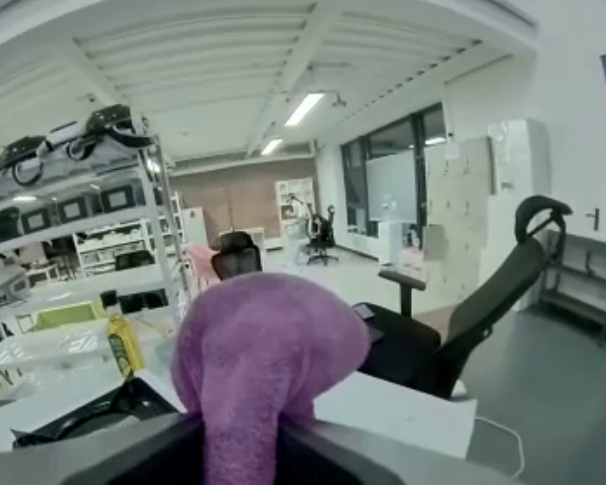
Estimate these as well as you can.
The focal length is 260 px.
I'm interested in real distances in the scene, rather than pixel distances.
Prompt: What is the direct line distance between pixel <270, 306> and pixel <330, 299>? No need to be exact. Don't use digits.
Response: Three centimetres

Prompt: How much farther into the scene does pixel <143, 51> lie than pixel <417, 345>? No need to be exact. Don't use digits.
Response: Seventy-seven centimetres

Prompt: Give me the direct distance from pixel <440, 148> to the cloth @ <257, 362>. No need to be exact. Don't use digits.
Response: Three hundred forty-three centimetres

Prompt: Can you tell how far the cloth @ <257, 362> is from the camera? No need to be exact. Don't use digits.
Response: Nine centimetres

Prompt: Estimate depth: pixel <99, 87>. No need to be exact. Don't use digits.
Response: One hundred eighty-six centimetres

